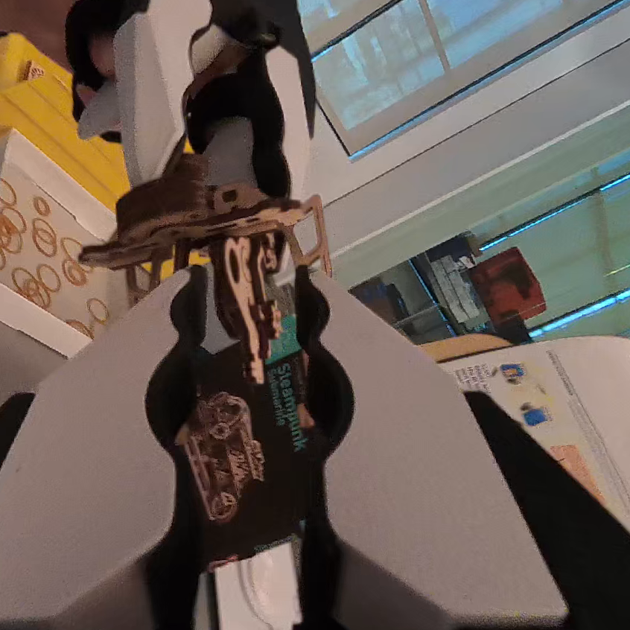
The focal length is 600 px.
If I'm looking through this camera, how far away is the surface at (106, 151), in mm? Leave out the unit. 565
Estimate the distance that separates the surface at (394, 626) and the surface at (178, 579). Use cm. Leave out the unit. 2.8
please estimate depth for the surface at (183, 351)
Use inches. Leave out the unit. 4.0
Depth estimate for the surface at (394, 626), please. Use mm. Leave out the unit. 68
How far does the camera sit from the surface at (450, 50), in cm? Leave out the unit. 342.8
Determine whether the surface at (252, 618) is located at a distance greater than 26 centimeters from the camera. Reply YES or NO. YES.
